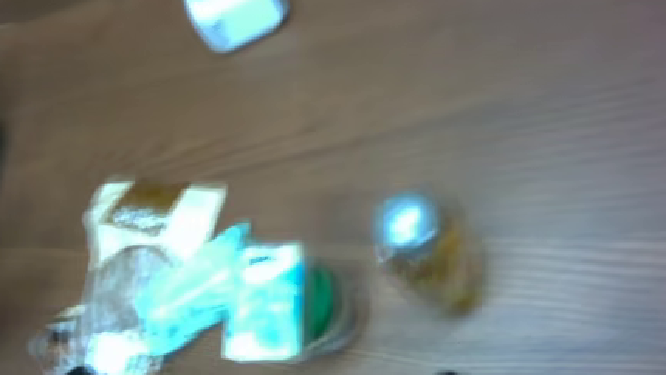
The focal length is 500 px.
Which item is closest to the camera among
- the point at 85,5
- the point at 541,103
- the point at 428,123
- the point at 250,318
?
the point at 250,318

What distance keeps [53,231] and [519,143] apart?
20.62 inches

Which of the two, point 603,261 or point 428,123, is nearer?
point 603,261

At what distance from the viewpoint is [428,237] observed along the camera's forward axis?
26.6cm

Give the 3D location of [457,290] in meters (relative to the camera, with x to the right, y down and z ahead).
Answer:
(0.080, 0.067, 0.332)

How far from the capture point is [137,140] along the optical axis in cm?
58.2

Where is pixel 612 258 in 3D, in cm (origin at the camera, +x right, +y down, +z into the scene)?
(19.5, 5.0, 37.1)

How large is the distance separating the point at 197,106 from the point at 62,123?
223 millimetres

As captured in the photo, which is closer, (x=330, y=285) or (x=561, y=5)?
(x=330, y=285)

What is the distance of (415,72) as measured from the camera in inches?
18.85

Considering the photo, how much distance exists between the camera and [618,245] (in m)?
0.373

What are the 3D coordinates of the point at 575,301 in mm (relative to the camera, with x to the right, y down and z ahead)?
(170, 81, 370)

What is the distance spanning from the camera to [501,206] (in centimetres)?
41.0

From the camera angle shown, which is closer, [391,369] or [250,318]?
[250,318]

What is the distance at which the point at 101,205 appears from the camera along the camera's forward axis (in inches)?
20.40

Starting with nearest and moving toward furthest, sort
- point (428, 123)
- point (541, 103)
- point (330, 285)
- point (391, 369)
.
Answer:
point (330, 285) < point (391, 369) < point (541, 103) < point (428, 123)

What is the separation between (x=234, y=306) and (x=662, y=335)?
0.923 feet

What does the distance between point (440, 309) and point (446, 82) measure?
199 millimetres

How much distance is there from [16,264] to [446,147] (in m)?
0.529

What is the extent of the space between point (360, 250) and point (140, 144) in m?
0.306

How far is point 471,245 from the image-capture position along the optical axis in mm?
407

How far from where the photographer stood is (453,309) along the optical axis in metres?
0.388

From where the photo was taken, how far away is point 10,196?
63.5 centimetres
